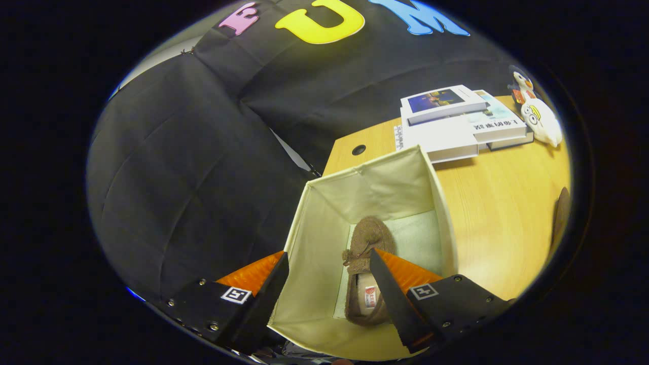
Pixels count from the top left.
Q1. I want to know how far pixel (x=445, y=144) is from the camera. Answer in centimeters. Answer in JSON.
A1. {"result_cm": 26.2}

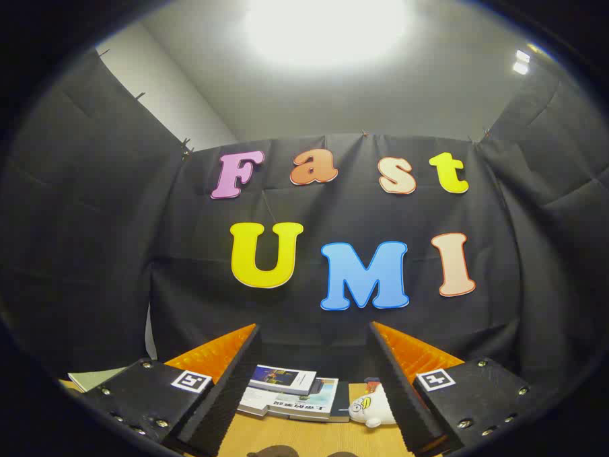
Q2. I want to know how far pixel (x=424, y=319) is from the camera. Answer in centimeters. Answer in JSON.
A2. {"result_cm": 69.8}

